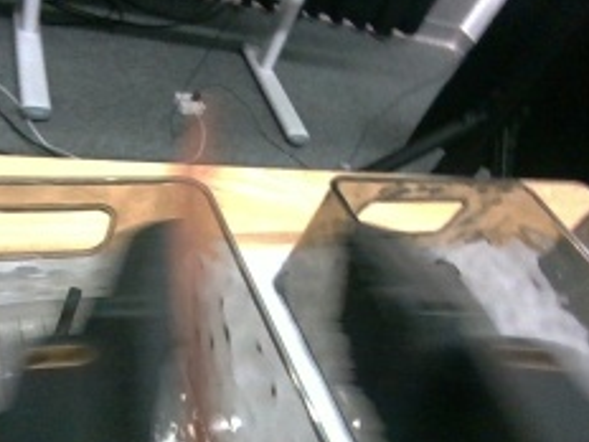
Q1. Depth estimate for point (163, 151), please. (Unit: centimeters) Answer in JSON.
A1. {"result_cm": 139.2}

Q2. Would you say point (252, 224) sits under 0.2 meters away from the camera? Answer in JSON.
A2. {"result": false}

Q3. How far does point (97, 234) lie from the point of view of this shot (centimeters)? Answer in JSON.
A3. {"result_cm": 29.2}

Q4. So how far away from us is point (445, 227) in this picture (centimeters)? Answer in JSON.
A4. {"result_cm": 37.2}

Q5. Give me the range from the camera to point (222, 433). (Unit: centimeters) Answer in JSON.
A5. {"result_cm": 22.1}

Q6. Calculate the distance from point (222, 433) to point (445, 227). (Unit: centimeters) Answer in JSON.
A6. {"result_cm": 21.2}

